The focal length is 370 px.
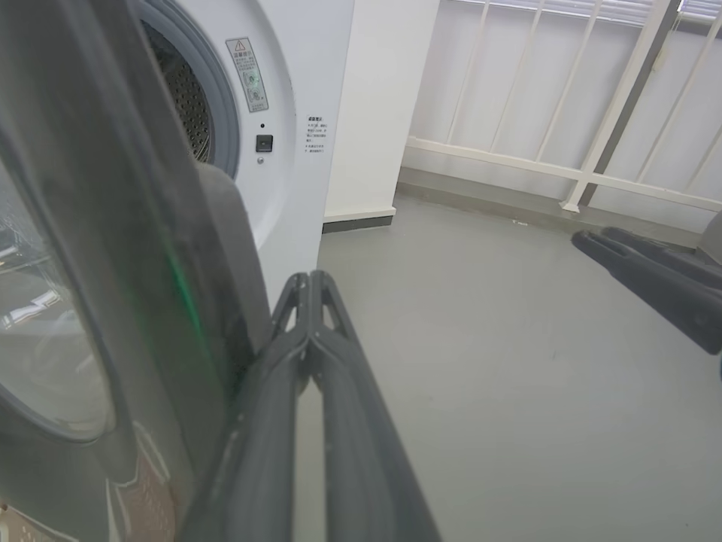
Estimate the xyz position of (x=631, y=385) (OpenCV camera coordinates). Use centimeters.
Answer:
(64.6, 27.4, 94.3)

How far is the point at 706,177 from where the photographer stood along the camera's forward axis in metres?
1.731

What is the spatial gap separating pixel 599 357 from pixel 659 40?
1.412 metres

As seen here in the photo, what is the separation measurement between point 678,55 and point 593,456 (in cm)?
171.0

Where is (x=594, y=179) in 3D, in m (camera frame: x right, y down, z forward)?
(1.125, -0.444, 1.876)

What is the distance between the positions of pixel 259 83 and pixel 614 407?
0.970 metres

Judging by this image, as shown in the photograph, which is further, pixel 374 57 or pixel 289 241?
pixel 374 57

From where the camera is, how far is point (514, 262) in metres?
1.385

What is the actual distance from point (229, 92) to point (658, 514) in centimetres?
95.5

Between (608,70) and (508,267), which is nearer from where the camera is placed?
(508,267)

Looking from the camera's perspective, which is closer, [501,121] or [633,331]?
[633,331]

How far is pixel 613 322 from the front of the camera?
3.825 ft

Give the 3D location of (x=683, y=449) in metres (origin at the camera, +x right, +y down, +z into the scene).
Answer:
(0.661, 0.366, 0.803)

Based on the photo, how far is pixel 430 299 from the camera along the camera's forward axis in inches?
43.47

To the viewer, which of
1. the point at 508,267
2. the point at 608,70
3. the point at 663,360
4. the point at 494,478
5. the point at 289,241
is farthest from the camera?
the point at 608,70

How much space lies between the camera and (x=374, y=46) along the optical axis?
3.532 ft

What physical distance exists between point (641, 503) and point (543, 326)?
48.0 centimetres

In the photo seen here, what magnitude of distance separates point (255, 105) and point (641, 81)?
1.888m

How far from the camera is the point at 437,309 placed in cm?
106.5

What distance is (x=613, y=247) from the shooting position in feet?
0.853

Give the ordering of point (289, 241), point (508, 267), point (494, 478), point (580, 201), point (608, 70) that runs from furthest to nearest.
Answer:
point (580, 201) → point (608, 70) → point (508, 267) → point (494, 478) → point (289, 241)

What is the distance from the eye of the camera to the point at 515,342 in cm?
100.1

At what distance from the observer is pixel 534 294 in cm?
121.9
